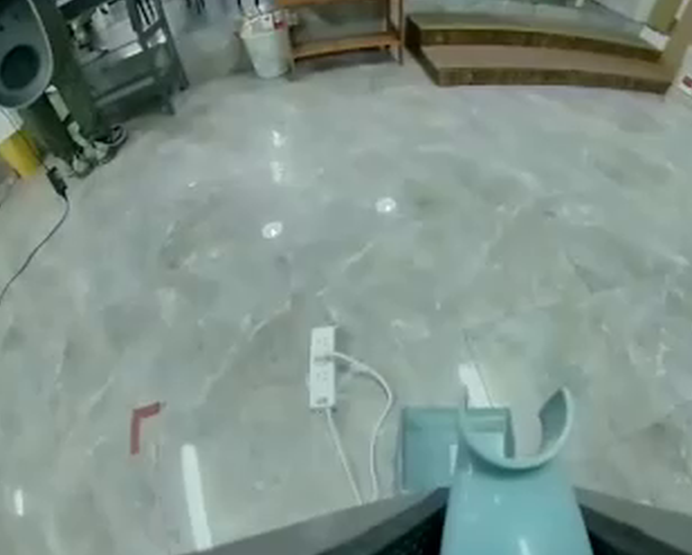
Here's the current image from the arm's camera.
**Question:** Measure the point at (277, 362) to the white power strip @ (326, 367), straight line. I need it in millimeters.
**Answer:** approximately 125 millimeters

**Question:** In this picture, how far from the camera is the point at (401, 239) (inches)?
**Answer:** approximately 38.5 inches

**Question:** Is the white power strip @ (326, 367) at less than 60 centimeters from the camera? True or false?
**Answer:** false

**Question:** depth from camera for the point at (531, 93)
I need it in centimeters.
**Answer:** approximately 143.1 centimeters

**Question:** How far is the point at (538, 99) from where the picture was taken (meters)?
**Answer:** approximately 1.388 meters

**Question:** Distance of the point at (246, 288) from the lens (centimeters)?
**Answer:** approximately 98.5 centimeters

